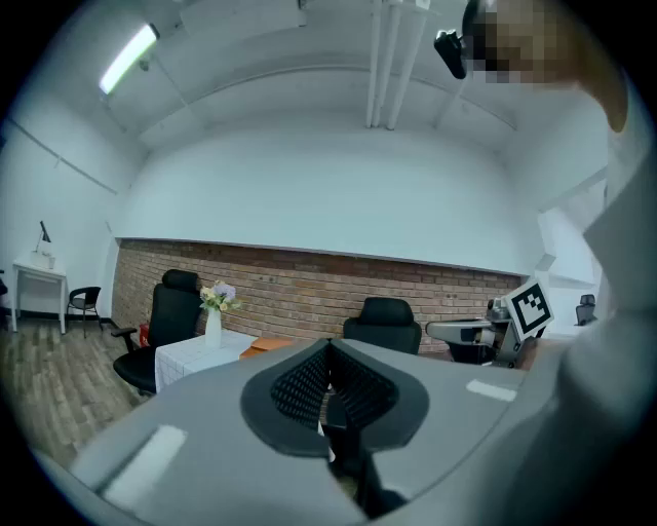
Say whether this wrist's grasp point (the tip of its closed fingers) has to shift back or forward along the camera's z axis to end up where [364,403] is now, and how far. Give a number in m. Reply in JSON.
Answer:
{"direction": "back", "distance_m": 0.046}

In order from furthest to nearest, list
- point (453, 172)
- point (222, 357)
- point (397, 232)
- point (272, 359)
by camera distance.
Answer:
point (453, 172) → point (397, 232) → point (222, 357) → point (272, 359)

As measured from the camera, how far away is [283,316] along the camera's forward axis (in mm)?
1054

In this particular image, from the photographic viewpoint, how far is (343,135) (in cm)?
121.1

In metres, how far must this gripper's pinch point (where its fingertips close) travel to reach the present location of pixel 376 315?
0.89

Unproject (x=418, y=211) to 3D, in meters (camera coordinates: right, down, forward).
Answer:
(0.679, -0.385, 1.033)

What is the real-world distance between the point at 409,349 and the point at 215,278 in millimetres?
1540

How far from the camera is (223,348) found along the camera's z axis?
0.71 m

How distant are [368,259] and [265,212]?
32.85 inches

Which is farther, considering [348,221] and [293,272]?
[293,272]

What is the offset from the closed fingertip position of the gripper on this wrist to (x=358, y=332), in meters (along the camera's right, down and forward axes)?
(0.185, 0.378, 0.787)

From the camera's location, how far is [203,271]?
1.15 meters

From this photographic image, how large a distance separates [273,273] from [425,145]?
6.121 feet

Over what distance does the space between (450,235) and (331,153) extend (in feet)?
3.83

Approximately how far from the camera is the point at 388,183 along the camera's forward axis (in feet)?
3.57

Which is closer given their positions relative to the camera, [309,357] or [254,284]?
[309,357]

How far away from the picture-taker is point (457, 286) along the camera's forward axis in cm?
103.9

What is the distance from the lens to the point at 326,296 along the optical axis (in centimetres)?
107.3

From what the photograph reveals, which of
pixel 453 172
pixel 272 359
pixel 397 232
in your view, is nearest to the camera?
pixel 272 359

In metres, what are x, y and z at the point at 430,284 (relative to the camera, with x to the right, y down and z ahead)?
(0.791, 0.166, 1.056)

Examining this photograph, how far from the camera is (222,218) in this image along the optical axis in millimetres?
1087

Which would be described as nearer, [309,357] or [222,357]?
[309,357]

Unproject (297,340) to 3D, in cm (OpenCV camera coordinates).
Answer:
(-21.4, 55.3, 101.7)

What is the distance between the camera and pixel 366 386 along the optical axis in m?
0.07

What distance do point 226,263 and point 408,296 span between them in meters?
1.45

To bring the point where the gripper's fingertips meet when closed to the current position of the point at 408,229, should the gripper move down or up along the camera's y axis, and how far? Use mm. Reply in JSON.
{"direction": "up", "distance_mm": 284}

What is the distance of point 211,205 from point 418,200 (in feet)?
5.58
